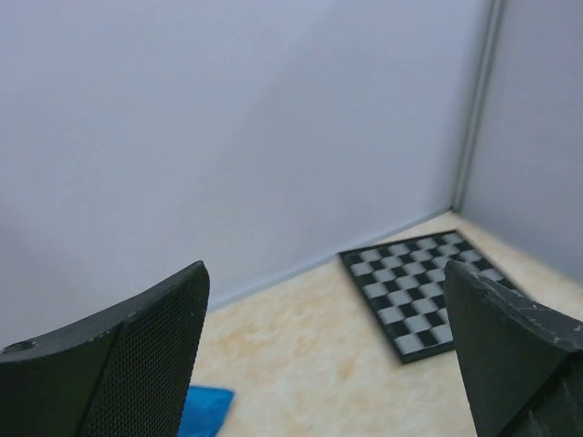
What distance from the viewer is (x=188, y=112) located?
64.1cm

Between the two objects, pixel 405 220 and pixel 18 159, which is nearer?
pixel 18 159

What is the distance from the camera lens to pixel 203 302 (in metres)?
0.142

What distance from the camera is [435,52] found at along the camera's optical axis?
83.9 cm

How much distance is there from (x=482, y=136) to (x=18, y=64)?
3.082ft

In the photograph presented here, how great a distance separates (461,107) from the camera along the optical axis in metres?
0.957

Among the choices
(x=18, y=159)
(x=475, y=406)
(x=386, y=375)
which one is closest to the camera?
(x=475, y=406)

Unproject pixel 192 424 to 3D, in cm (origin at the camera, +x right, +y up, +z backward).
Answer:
(-14.2, -29.6, -58.7)

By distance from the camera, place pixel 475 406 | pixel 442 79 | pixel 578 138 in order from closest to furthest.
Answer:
pixel 475 406, pixel 578 138, pixel 442 79

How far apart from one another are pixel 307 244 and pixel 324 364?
0.286 m

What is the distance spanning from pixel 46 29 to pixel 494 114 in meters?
0.893

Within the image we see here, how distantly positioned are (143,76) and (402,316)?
583 millimetres

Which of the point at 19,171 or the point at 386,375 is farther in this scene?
the point at 386,375

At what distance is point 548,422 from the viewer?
7.4 centimetres

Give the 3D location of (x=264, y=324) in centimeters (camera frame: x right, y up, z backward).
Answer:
(-4.9, -20.1, -76.4)

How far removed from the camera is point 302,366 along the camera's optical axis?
2.222 ft

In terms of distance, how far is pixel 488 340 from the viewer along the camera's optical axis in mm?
103

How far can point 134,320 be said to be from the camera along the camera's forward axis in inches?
3.76

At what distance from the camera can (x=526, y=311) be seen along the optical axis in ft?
0.302

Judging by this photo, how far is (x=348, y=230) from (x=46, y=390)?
0.889 meters

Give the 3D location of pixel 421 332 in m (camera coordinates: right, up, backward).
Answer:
(0.233, -0.203, -0.698)

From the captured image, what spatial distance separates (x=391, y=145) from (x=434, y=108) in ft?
0.463

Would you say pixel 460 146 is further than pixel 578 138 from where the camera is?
Yes
